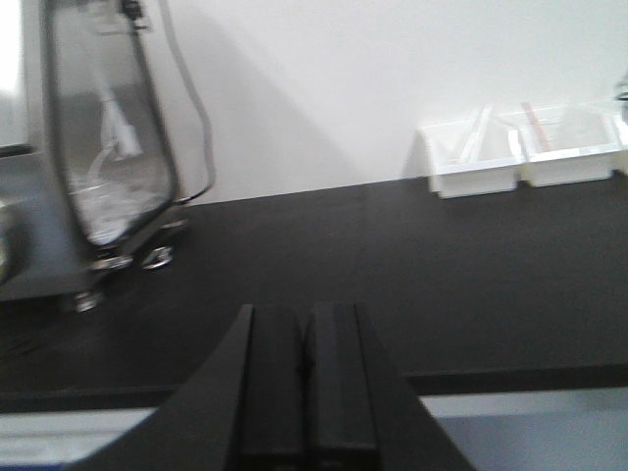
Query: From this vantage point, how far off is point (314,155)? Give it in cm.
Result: about 113.0 cm
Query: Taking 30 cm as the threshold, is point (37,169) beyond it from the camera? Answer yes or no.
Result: yes
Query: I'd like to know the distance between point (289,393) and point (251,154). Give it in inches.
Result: about 42.6 in
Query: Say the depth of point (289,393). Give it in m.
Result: about 0.086 m
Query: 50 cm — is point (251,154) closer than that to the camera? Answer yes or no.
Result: no
